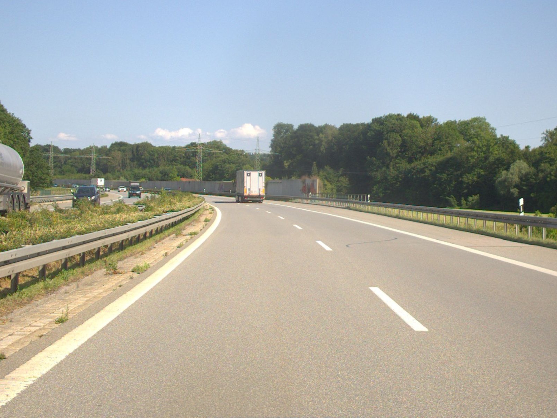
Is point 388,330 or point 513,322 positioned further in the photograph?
point 513,322

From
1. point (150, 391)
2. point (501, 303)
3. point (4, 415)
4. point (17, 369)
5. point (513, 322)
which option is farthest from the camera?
point (501, 303)

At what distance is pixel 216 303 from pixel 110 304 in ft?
4.59

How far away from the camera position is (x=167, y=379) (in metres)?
9.61

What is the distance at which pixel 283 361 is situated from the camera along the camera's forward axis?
10569mm

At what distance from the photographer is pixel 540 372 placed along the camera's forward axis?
32.4 ft

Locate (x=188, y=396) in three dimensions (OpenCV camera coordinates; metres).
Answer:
(-0.66, 1.37, 8.81)

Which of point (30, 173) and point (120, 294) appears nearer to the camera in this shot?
point (120, 294)

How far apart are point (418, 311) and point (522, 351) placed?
3775mm

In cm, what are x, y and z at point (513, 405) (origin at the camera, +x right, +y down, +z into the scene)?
(167, 139, 845)

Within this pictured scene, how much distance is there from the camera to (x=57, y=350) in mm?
11303

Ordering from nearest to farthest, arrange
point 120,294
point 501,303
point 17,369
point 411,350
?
point 17,369
point 411,350
point 501,303
point 120,294

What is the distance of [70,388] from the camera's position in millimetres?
9152

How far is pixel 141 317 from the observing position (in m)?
14.2

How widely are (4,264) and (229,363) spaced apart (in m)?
4.42

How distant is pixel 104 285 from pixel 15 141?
32084 millimetres

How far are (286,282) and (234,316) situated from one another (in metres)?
5.47

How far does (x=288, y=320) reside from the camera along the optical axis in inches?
546

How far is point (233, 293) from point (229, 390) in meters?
8.32

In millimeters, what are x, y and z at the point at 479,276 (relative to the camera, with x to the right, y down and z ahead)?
(3564, 1182, 21083)

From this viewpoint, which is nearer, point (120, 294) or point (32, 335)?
point (32, 335)

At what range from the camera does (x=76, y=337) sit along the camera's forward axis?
12.3m

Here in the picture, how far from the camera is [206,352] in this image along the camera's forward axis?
1110 centimetres
